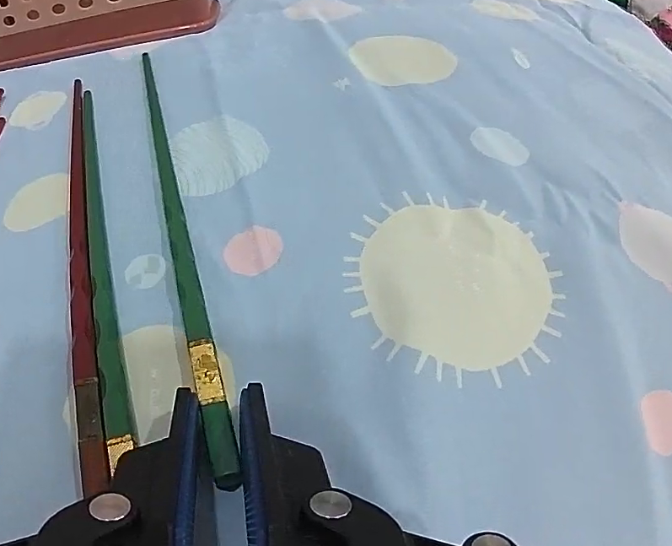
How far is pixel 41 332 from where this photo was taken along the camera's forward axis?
0.458 feet

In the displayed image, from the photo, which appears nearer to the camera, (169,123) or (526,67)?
(169,123)

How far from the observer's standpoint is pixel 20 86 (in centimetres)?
25.9

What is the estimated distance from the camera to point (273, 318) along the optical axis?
0.14m

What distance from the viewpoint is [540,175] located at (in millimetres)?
184

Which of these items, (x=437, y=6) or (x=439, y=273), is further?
(x=437, y=6)

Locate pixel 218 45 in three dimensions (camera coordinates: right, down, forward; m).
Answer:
(-0.060, -0.127, 0.266)

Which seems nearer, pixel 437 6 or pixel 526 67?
pixel 526 67

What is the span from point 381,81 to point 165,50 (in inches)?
5.04

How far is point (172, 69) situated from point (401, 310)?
0.19 metres

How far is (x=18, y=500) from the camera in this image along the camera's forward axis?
0.10 m

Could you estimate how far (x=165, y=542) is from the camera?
0.227 feet

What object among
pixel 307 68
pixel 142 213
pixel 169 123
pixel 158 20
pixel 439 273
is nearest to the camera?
pixel 439 273

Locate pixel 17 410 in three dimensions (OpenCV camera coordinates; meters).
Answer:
(-0.086, 0.039, 0.122)

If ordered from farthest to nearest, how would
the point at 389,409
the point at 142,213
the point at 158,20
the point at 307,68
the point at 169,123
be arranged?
the point at 158,20 > the point at 307,68 > the point at 169,123 > the point at 142,213 > the point at 389,409

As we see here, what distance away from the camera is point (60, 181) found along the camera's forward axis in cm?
19.1

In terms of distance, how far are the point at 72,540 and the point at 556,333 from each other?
0.13 m

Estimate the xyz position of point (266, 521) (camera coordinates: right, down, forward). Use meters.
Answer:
(-0.010, 0.040, 0.076)

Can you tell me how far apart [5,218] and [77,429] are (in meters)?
0.11

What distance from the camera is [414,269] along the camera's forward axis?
155 mm

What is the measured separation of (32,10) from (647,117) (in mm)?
356

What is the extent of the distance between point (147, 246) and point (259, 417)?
0.08 meters

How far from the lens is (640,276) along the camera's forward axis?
153 millimetres
